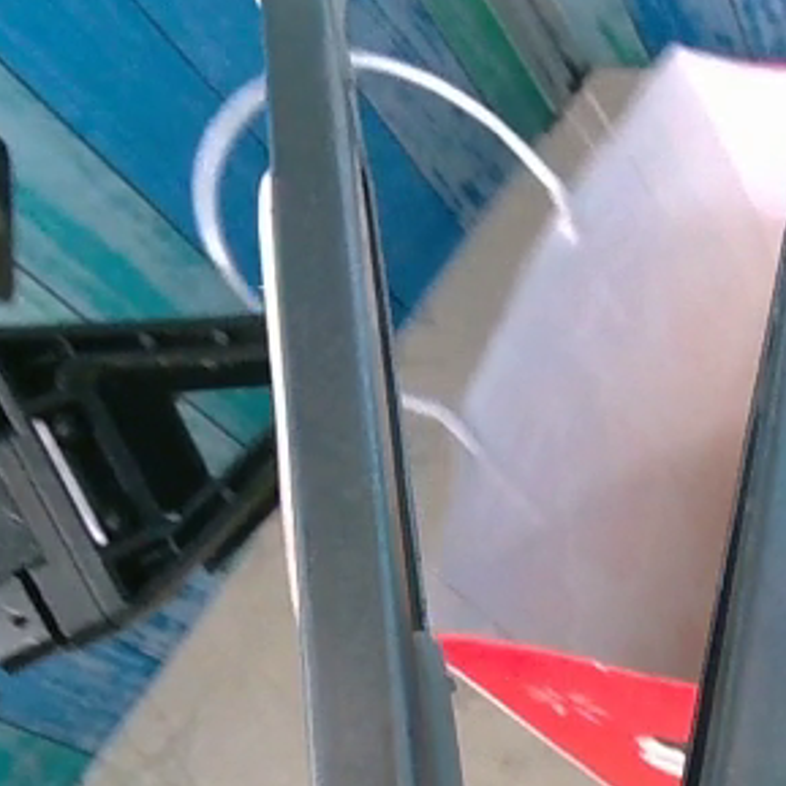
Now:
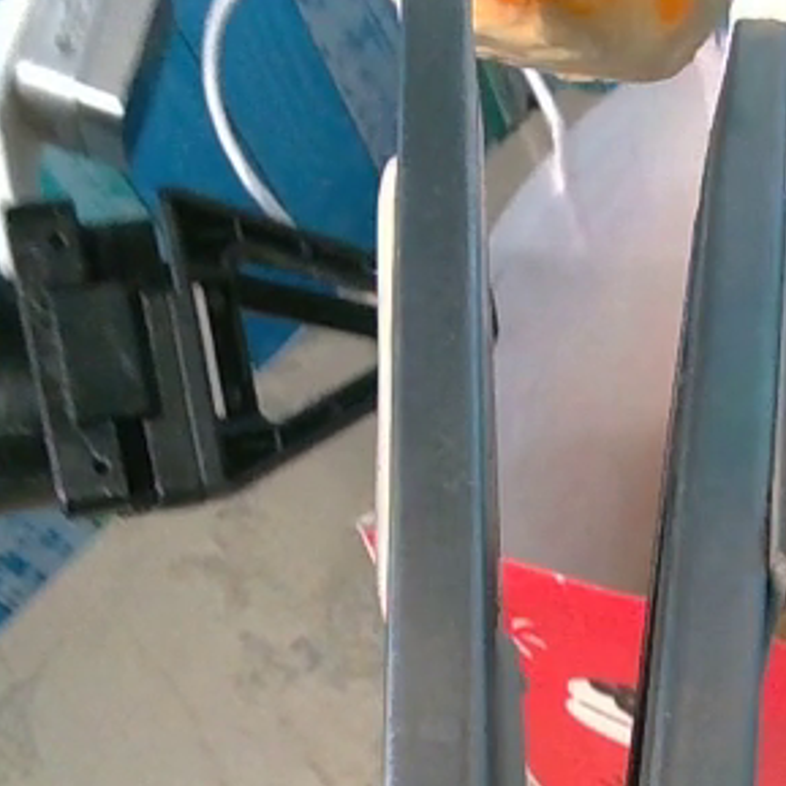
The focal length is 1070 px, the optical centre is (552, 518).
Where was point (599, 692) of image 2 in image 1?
[665, 746]
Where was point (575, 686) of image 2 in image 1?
[644, 742]
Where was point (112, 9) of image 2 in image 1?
moved
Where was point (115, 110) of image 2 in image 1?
moved
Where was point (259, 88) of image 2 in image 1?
hidden
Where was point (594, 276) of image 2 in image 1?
[623, 319]
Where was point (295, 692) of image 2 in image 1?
hidden
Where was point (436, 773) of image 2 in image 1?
moved
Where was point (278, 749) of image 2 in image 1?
hidden
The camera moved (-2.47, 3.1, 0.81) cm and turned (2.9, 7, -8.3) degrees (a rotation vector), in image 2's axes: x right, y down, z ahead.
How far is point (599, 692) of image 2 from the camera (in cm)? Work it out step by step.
Match in image 1: (665, 746)
Lens distortion: small
With the camera's turn undone = (665, 746) rotated by (-2.9, -7, 8.3) degrees = (497, 807)
Disparity in y = 807 - 692 = 115 px
Pixels from centre = 807 - 518 = 289 px
Depth = (focal length * move down - pixels from centre * move ahead) / disparity = (1070 * 3.1 - 289 * 0.81) / 115 = (3317 - 234.09) / 115 = 3082.91 / 115 = 26.8 cm
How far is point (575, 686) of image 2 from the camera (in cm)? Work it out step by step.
Match in image 1: (644, 742)
Lens distortion: small
With the camera's turn undone = (644, 742) rotated by (-2.9, -7, 8.3) degrees = (476, 800)
Disparity in y = 800 - 686 = 114 px
Pixels from centre = 800 - 518 = 282 px
Depth = (focal length * move down - pixels from centre * move ahead) / disparity = (1070 * 3.1 - 282 * 0.81) / 114 = (3317 - 228.42) / 114 = 3088.58 / 114 = 27.1 cm
